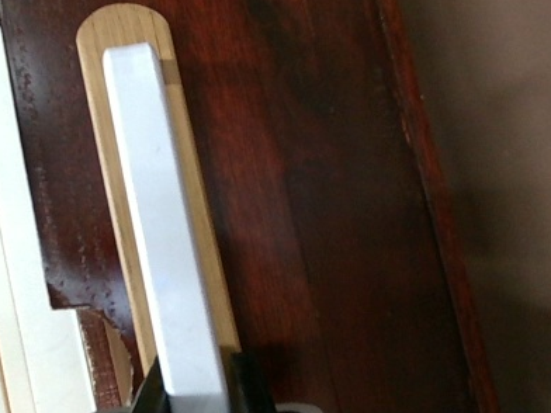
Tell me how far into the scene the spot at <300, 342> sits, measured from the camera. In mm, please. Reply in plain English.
The depth is 173 mm.
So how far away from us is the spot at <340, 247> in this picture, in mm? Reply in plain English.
The camera is 298 mm from the spot at <340, 247>.
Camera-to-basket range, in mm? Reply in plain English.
The camera can't see the basket from here.
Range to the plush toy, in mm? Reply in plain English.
I'd need a view that shows the plush toy, and this one doesn't.
